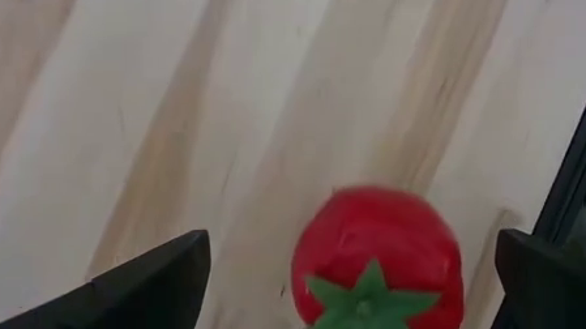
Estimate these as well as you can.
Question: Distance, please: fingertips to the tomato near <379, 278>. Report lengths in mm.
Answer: about 31 mm

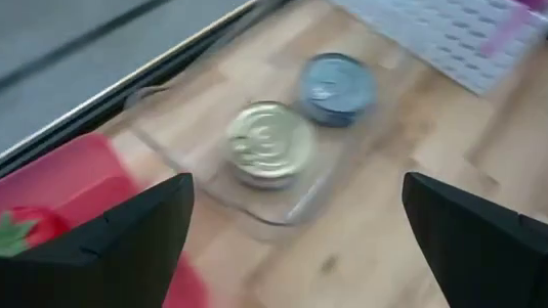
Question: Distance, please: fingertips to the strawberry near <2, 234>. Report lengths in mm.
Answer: about 258 mm

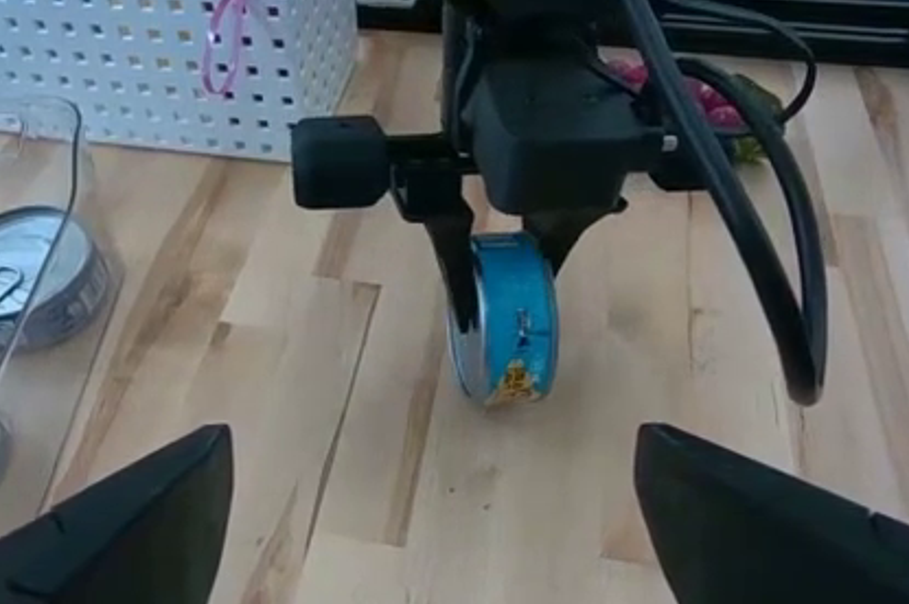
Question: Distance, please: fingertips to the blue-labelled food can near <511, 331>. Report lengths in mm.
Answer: about 207 mm

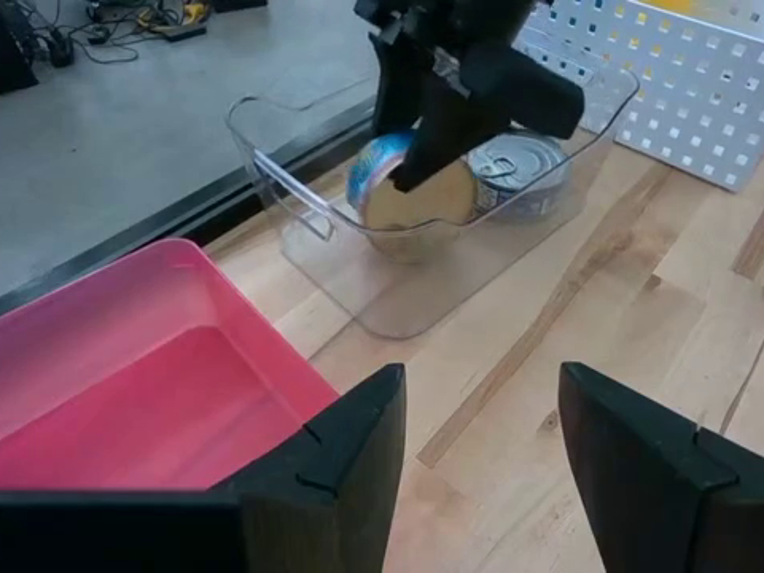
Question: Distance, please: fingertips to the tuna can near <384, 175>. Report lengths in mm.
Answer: about 241 mm

